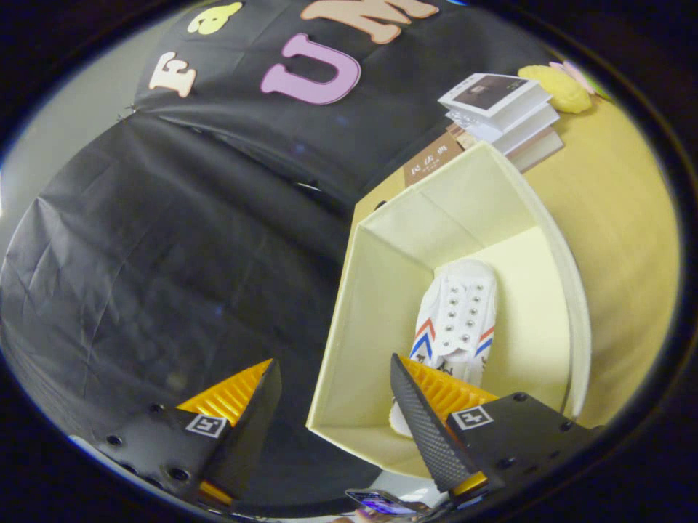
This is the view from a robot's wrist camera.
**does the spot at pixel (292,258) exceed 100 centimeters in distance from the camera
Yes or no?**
No

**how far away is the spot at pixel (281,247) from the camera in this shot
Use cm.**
84.0 centimeters

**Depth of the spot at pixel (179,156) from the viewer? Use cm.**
72.4 centimeters

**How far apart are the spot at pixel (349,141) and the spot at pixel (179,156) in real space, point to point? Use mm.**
725 millimeters

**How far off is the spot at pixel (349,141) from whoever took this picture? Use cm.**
84.5 centimeters

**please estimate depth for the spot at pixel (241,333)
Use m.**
0.639 meters

